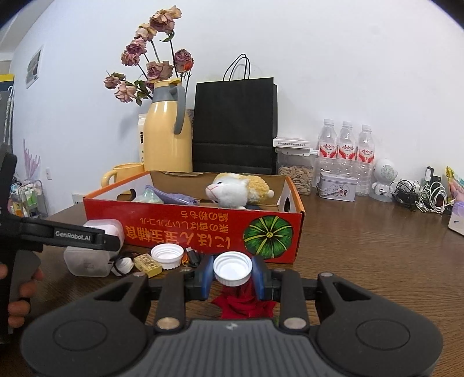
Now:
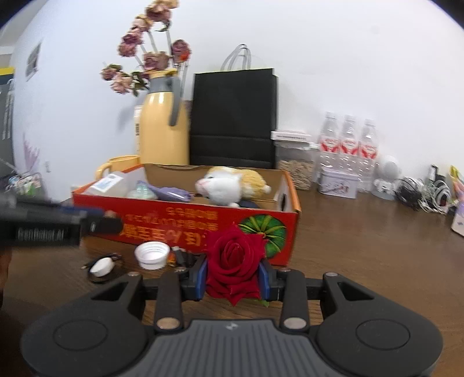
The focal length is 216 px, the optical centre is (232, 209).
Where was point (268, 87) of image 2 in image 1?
[268, 96]
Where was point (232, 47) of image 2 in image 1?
[233, 57]
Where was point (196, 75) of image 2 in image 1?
[198, 85]
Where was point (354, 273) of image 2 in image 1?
[356, 269]
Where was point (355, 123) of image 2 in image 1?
[352, 128]
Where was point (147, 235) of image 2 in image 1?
[160, 238]
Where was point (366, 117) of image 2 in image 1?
[363, 122]
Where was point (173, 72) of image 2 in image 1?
[177, 81]
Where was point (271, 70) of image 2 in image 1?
[271, 79]
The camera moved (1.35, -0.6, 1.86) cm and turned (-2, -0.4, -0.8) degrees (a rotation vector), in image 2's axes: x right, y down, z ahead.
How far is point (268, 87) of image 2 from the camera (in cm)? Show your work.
Same point in image 1: (268, 96)
Lens distortion: too large to triangulate
Estimated depth ≈ 49.6 cm
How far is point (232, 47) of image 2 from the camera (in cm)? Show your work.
Same point in image 1: (233, 57)
Lens distortion: too large to triangulate
Estimated depth ≈ 57.8 cm
